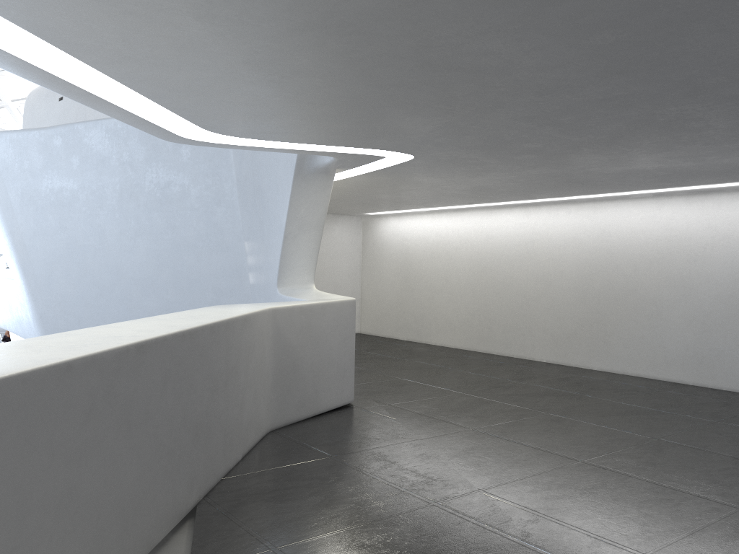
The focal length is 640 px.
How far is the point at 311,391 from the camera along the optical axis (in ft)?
30.8

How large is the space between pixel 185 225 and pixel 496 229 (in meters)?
7.80

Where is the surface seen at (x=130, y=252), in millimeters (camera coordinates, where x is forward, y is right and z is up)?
(15650, -5850, 609)

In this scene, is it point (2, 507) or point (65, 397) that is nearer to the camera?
point (2, 507)

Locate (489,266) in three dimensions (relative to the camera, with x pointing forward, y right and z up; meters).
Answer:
(16.84, 3.16, 0.28)

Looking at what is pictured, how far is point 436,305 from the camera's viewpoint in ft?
60.3

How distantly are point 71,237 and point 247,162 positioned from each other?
636 cm

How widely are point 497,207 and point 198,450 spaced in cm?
1219

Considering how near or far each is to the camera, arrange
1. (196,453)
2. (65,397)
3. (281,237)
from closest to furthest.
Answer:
(65,397) < (196,453) < (281,237)

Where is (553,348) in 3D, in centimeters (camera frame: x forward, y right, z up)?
(1530, 441, -170)

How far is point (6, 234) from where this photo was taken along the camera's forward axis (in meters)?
18.0

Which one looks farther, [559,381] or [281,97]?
[559,381]

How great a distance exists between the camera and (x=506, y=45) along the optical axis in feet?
15.2

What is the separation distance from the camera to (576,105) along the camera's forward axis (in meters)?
6.39

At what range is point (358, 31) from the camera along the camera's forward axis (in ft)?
14.0

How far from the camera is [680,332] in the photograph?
12970mm

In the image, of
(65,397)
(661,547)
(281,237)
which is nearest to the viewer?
(65,397)

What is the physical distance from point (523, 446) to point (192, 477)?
425 cm

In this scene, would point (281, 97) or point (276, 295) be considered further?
point (276, 295)

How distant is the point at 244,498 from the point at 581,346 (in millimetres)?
10531

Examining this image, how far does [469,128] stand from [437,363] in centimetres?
840

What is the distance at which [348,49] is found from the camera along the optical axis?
15.2ft

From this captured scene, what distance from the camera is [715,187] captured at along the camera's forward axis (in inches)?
469
